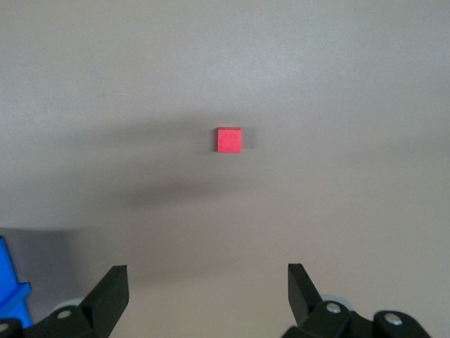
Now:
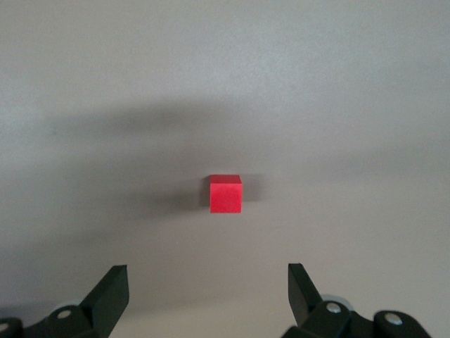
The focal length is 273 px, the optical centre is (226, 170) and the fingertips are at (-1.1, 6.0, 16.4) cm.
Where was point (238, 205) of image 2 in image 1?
[238, 146]
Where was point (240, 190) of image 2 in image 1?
[240, 136]
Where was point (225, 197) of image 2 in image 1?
[228, 141]
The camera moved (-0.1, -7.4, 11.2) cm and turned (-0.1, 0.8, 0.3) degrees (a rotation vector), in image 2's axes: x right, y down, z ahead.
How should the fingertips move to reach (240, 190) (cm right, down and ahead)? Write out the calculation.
Match in image 1: (240, 136)
Lens distortion: small
Without the rotation = (240, 136) rotated by (0.1, -0.8, -0.3) degrees = (236, 135)
Parallax in y = 135 - 190 = -55 px
Pixels from centre = 135 - 170 = -35 px
Depth = (focal length * move down - pixels from centre * move ahead) / parallax = (273 * (-7.4) - (-35) * 11.2) / (-55) = (-2020.2 - (-392)) / (-55) = -1628.2 / (-55) = 29.6 cm
Right of the camera = (x - centre x) * depth / focal length = (240 - 226) * 29.6 / 273 = 1.5 cm
Down from the camera = (y - centre y) * depth / focal length = (190 - 170) * 29.6 / 273 = 2.2 cm
From the fingertips = (right, down, depth) - fingertips = (1.5, 2.2, 29.6) - (-1.1, 6.0, 16.4) = (2.6, -3.8, 13.2) cm
Between the fingers? no
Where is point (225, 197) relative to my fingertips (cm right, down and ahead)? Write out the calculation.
Match in image 1: (228, 141)
Lens distortion: small
Without the rotation = (228, 141) rotated by (0.1, -0.8, -0.3) degrees = (224, 141)
Parallax in y = 141 - 197 = -56 px
Pixels from centre = 141 - 170 = -29 px
Depth = (focal length * move down - pixels from centre * move ahead) / parallax = (273 * (-7.4) - (-29) * 11.2) / (-56) = (-2020.2 - (-324.8)) / (-56) = -1695.4 / (-56) = 30.3 cm
Right of the camera = (x - centre x) * depth / focal length = (225 - 226) * 30.3 / 273 = -0.1 cm
Down from the camera = (y - centre y) * depth / focal length = (197 - 170) * 30.3 / 273 = 3.0 cm
From the fingertips = (right, down, depth) - fingertips = (-0.1, 3.0, 30.3) - (-1.1, 6.0, 16.4) = (1.0, -3.0, 13.9) cm
Between the fingers? no
